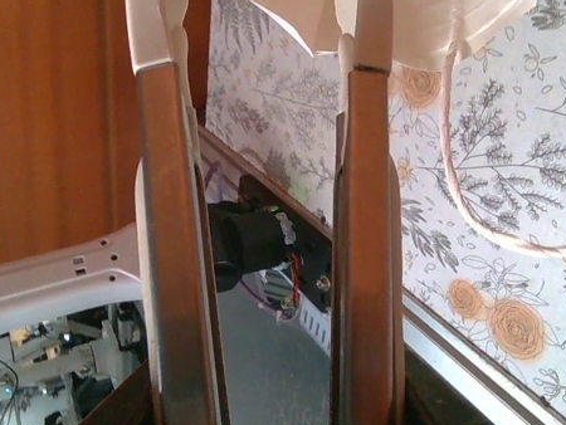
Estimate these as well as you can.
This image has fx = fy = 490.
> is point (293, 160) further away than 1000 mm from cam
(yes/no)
No
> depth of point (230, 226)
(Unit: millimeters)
492
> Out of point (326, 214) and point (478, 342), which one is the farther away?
point (326, 214)
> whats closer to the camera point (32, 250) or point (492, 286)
point (492, 286)
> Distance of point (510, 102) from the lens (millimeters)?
297
